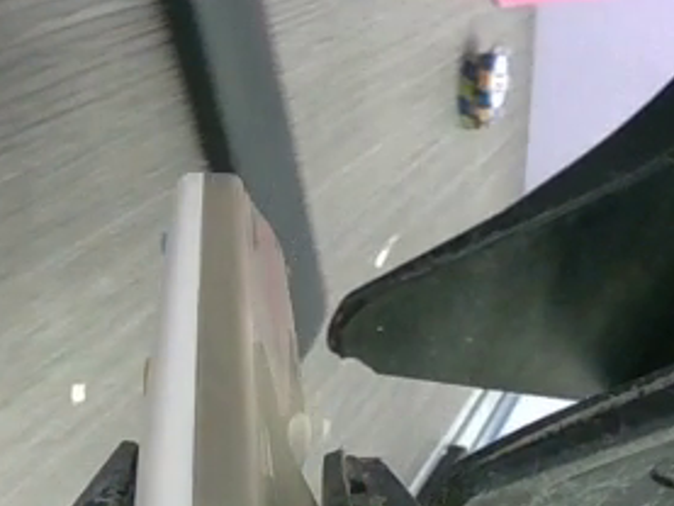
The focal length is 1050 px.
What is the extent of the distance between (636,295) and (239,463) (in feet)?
0.428

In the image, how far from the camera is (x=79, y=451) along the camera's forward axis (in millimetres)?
269

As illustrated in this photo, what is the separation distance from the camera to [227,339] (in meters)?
0.139

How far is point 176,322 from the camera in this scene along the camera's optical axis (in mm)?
146

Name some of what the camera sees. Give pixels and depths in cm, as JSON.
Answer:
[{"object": "remote", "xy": [229, 363], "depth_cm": 13.3}]

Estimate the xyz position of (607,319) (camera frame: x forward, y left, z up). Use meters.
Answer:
(0.222, -0.056, -0.014)

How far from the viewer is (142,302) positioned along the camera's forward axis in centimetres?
29.1

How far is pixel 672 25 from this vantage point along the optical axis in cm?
71.4

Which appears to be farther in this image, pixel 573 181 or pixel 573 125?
pixel 573 125

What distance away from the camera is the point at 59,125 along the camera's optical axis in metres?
0.246

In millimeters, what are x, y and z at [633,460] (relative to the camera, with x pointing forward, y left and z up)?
(160, -45, -32)

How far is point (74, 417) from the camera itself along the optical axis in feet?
0.868

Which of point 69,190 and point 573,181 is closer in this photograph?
point 573,181

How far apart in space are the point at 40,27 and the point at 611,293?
0.137m

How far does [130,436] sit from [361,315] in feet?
0.390

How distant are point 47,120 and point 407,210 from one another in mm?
280

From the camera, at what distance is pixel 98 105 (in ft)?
0.856

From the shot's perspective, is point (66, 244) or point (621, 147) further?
point (66, 244)
